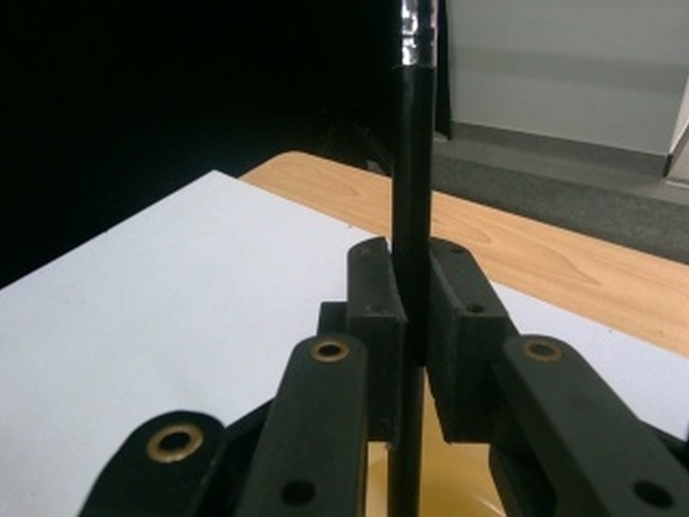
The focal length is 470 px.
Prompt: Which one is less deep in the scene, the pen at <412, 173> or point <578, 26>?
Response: the pen at <412, 173>

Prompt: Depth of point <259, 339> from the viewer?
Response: about 298 mm

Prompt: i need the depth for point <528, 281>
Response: about 319 mm

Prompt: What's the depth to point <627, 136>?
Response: about 1386 mm

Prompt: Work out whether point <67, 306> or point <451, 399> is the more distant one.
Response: point <67, 306>

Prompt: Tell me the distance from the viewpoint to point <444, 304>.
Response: about 82 mm

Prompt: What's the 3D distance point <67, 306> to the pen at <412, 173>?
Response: about 352 mm

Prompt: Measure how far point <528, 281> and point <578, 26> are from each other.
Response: about 1308 mm

